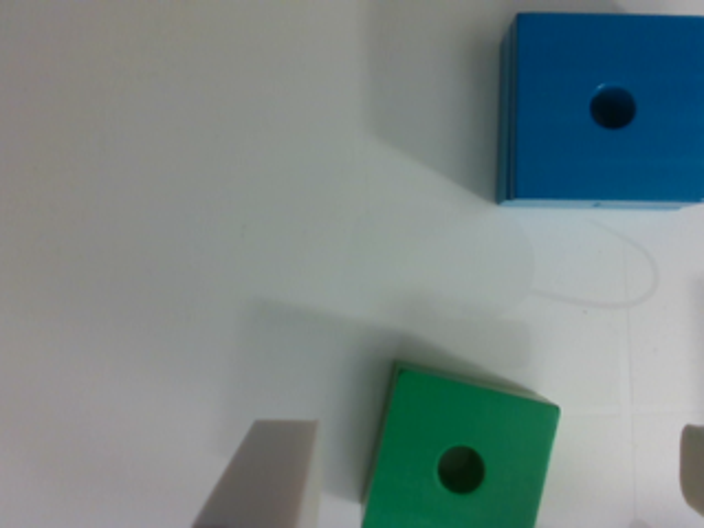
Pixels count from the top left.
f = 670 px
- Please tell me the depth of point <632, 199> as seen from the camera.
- 24.4 centimetres.
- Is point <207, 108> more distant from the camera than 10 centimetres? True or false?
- True.
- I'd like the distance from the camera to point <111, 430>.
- 26.5 centimetres.
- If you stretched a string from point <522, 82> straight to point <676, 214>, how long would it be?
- 8.6 centimetres.
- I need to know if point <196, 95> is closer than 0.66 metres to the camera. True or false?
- True.
